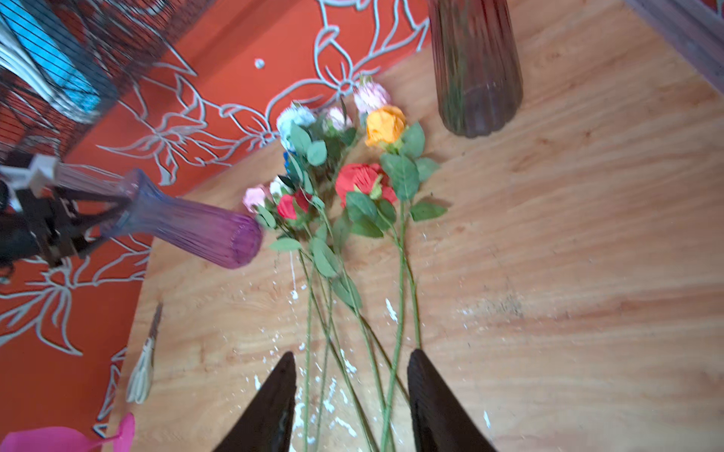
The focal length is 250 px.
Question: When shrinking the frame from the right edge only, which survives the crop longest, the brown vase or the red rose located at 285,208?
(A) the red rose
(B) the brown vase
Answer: (A) the red rose

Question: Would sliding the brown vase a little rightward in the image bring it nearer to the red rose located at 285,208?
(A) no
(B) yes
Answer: (A) no

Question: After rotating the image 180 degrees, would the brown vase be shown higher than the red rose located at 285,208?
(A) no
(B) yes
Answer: (A) no

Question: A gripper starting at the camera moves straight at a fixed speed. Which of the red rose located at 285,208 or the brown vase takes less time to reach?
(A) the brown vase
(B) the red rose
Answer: (A) the brown vase

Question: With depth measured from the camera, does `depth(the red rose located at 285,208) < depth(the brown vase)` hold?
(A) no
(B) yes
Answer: (A) no

